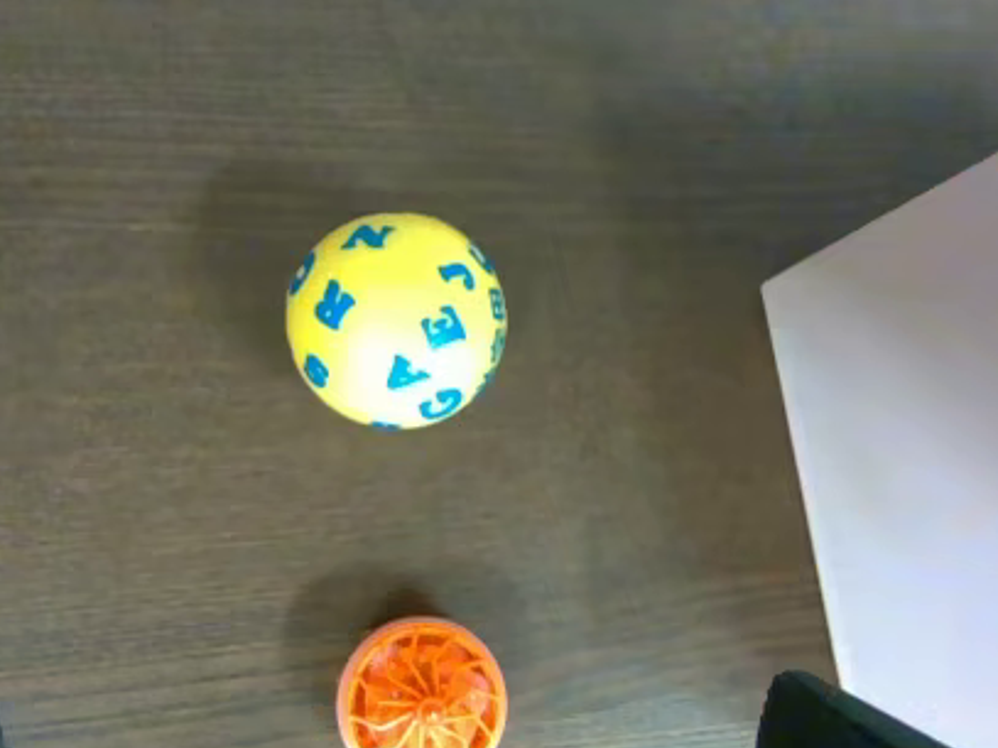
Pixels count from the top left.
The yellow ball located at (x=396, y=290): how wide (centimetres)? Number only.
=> 6.3
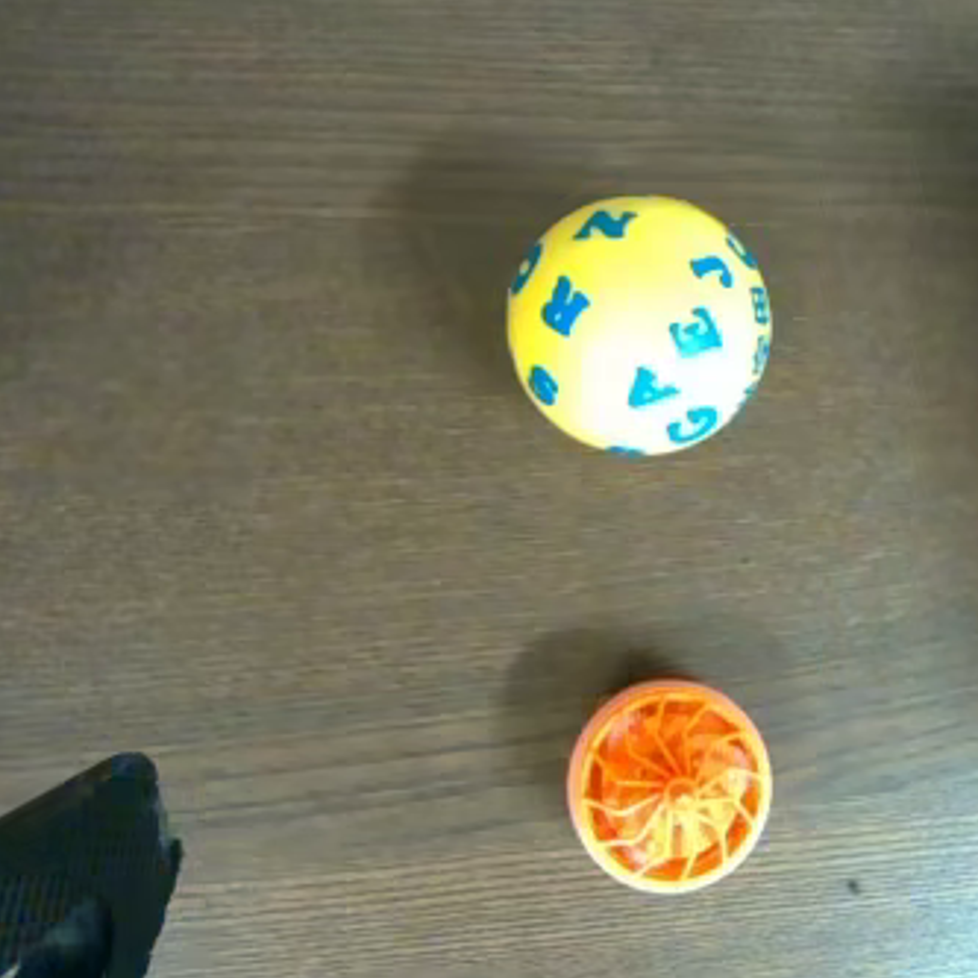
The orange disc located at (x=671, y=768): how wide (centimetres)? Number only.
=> 5.1
